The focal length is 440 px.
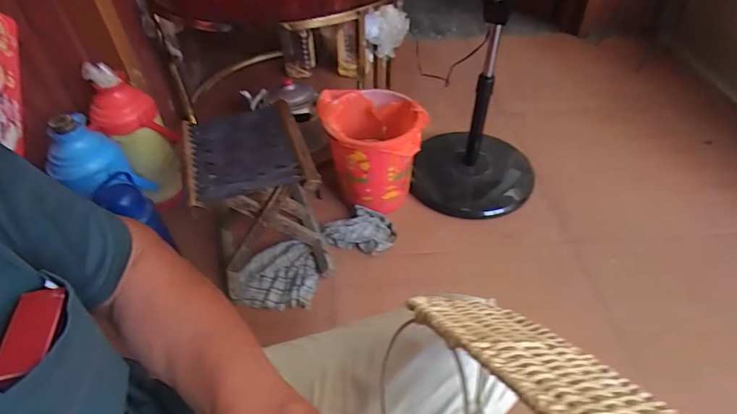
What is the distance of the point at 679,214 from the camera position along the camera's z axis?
1320 millimetres

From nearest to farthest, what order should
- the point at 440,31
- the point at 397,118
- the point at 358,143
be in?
the point at 358,143 < the point at 397,118 < the point at 440,31

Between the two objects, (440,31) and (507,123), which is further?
(440,31)

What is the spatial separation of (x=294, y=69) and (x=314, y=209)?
698 millimetres

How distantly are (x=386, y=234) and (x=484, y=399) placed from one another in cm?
72.6

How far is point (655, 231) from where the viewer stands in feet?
4.092

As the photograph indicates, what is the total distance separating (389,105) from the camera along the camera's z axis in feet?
3.598

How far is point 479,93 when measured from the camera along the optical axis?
3.665 feet

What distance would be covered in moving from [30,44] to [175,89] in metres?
0.403

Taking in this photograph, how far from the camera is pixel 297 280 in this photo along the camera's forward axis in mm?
1036

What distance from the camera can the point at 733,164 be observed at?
53.64 inches

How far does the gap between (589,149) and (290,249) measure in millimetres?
1121

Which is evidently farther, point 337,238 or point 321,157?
point 321,157

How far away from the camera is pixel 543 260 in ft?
3.492

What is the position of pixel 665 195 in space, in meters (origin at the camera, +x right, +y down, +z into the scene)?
(0.947, -0.036, 1.394)

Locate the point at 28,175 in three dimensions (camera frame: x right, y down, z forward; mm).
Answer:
(-234, -22, 301)

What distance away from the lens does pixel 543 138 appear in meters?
1.618

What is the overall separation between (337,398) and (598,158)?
1.442 m

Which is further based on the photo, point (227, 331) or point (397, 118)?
point (397, 118)

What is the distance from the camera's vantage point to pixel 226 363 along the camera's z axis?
33.9 cm

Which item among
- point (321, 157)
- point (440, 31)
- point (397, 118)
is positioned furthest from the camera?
point (440, 31)

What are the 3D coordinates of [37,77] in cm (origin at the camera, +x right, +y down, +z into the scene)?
(-75.0, -29.4, 99.1)

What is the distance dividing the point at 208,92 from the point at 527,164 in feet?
3.598
